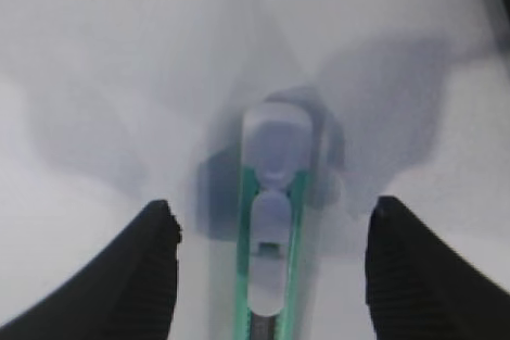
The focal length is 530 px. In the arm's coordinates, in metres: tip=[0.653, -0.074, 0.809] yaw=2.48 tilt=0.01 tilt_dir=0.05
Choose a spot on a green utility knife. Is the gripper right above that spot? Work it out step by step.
Green utility knife: pixel (269, 296)
Where the gripper would land: (268, 214)
Offset right in the picture ≈ 0.000 m
Offset up in the picture ≈ -0.020 m
Picture right, in the arm's axes = (cos(yaw), sin(yaw)) = (cos(2.48), sin(2.48)) = (-0.789, 0.614)
Picture up, in the arm's axes = (-sin(yaw), cos(yaw)) = (-0.614, -0.789)
Move = offset right × picture right + offset up × picture up = 0.000 × (-0.789, 0.614) + (-0.020) × (-0.614, -0.789) = (0.012, 0.016) m
New position = tip + move = (0.653, -0.074) + (0.012, 0.016) = (0.665, -0.058) m
Distance to move = √(0.012² + 0.016²) = 0.02000 m
Lined up (within 0.02 m)? 0.02000 ≥ 0.02, so no
